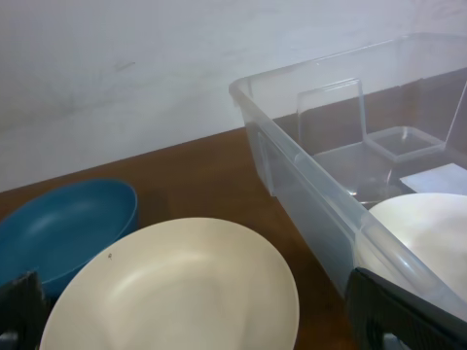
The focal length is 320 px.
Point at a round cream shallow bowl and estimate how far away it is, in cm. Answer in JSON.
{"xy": [188, 287], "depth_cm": 31.5}
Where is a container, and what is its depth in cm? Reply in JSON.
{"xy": [382, 112], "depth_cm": 46.4}
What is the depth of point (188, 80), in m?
0.577
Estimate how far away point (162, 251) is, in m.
0.334
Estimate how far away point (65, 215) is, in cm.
46.7
